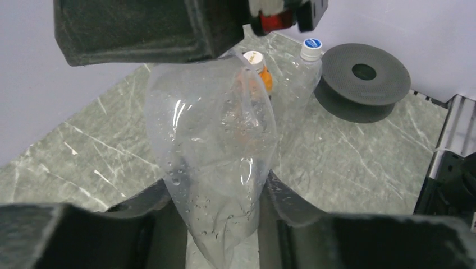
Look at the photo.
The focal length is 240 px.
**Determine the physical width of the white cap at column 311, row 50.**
Around 31 mm.

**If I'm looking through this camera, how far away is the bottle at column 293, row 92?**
Around 442 mm.

